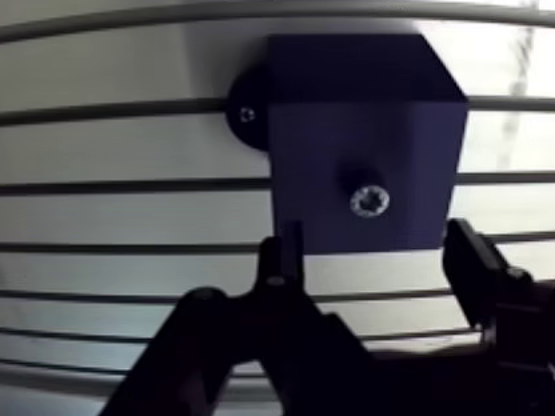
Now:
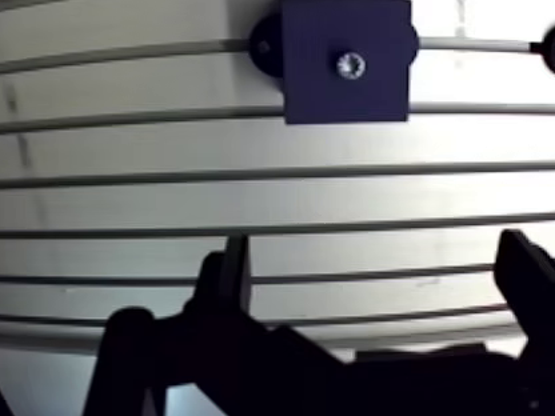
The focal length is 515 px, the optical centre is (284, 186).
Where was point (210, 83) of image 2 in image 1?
[178, 150]
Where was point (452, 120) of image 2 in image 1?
[490, 191]
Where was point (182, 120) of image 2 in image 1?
[146, 191]
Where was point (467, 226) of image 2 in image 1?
hidden
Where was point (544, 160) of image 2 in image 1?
out of view
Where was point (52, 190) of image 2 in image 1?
[5, 254]
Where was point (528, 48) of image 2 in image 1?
out of view
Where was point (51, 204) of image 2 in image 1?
[7, 267]
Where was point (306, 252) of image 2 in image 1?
hidden
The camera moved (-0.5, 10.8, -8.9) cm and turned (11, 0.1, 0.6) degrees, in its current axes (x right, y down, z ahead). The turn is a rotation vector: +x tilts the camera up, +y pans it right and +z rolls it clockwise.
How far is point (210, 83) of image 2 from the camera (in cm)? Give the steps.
In image 1: (178, 150)
Lens distortion: small
With the camera's turn undone = (178, 150) rotated by (-11, -0.1, -0.6) degrees = (177, 250)
Shift in y = 250 - 83 = 167 px
Pixels from centre = 250 - 186 = 64 px
Depth = (focal length · move down - pixels from centre · move ahead) / shift = (515 · 10.8 - 64 · (-8.9)) / 167 = (5562 - (-569.6)) / 167 = 6131.6 / 167 = 36.7 cm
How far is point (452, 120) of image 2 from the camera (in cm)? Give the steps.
In image 1: (490, 191)
Lens distortion: too large to triangulate
Depth by eye ≈ 37.6 cm
